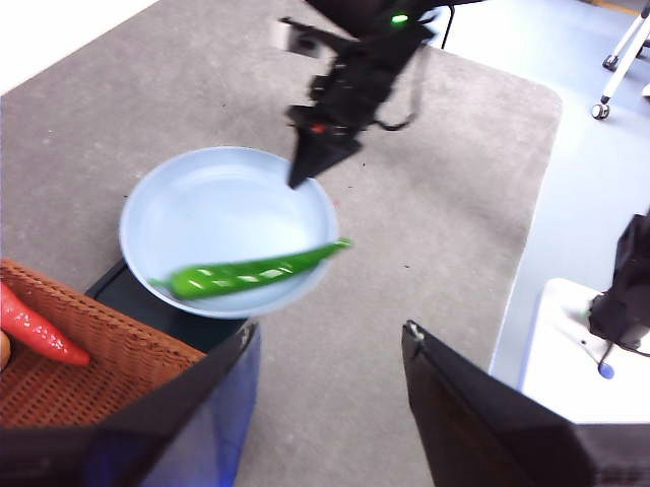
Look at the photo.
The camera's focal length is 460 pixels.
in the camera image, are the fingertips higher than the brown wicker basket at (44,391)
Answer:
Yes
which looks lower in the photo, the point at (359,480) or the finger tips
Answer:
The point at (359,480)
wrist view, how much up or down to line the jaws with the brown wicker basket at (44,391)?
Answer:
Down 20.8 cm
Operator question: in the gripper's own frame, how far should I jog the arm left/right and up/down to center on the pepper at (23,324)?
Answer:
Left 28.5 cm, then down 14.7 cm
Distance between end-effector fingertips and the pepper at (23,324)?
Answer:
41.3 cm
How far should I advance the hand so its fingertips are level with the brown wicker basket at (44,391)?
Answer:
24.1 cm
